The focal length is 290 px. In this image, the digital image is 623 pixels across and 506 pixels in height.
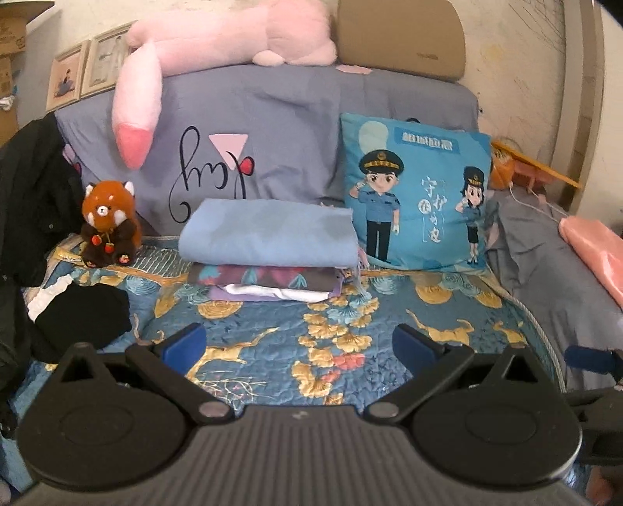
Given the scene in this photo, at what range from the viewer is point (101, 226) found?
1.947 feet

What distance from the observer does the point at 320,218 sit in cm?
52.0

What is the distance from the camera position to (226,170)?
2.347 ft

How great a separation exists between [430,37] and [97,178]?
3.423ft

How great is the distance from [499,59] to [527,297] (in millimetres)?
803

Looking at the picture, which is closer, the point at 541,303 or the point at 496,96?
the point at 541,303

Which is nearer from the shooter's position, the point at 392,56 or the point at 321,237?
the point at 321,237

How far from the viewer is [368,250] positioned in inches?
25.46

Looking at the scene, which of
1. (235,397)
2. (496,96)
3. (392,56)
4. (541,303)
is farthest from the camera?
(496,96)

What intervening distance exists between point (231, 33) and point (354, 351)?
0.782 meters

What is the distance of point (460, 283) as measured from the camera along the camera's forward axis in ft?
1.980

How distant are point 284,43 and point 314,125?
0.237 m

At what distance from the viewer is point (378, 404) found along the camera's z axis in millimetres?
62

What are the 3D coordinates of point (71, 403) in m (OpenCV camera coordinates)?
(-0.056, 0.036, 0.048)

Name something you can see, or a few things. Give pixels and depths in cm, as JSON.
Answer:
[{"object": "quilt", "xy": [273, 350], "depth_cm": 45.6}]

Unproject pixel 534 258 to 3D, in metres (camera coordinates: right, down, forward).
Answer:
(0.516, 0.005, 0.496)

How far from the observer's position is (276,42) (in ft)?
1.944

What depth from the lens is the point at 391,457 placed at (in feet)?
0.145
